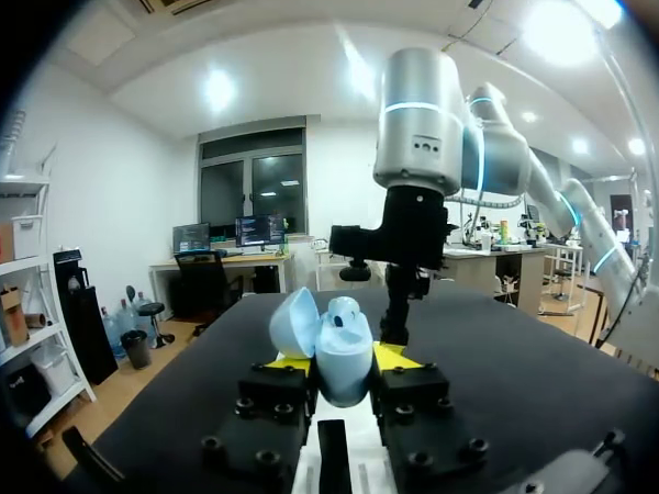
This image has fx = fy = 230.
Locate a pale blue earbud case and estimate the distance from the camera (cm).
335,346, 8.8 cm
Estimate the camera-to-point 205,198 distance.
292.6 cm
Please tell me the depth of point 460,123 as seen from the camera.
18.9 cm
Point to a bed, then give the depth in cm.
There isn't a bed in this view.
